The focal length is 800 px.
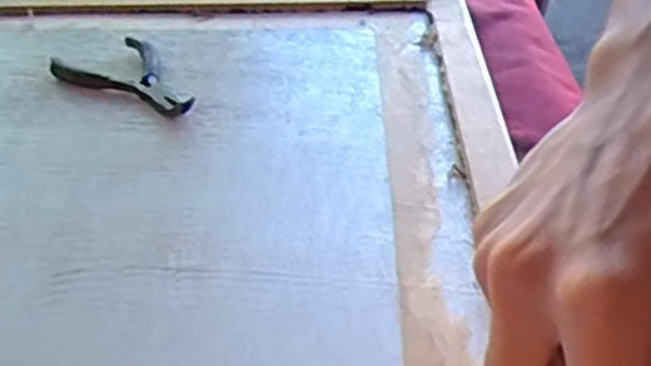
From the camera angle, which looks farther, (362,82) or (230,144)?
(362,82)

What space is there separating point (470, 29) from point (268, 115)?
17.3 centimetres

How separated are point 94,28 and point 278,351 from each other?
0.352m

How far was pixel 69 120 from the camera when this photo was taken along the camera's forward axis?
0.428m

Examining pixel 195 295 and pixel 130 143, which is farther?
pixel 130 143

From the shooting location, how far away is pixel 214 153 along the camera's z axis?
0.400 m

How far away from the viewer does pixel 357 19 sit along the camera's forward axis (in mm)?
559

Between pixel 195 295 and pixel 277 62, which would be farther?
pixel 277 62

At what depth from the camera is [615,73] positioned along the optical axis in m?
0.225

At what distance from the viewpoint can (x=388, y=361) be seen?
278 millimetres

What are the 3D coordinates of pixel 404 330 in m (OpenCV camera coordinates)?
(0.029, 0.054, 0.292)

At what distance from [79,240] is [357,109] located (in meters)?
0.175

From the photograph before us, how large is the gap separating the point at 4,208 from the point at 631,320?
0.908ft

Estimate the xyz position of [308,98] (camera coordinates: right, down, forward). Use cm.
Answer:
(-0.9, -4.8, 45.3)

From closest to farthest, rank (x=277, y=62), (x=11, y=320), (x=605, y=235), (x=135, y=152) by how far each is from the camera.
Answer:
(x=605, y=235) < (x=11, y=320) < (x=135, y=152) < (x=277, y=62)

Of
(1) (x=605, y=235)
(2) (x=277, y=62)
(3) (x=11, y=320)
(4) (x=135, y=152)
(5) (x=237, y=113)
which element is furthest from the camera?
(2) (x=277, y=62)

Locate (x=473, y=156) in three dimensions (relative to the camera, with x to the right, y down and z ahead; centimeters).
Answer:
(7.3, -1.3, 38.7)

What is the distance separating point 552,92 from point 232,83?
0.631 feet

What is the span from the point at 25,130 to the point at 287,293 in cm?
19.0

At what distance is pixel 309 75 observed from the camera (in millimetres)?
477

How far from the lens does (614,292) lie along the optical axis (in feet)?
0.566

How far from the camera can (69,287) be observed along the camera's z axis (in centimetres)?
31.1

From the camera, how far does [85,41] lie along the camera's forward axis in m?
0.536
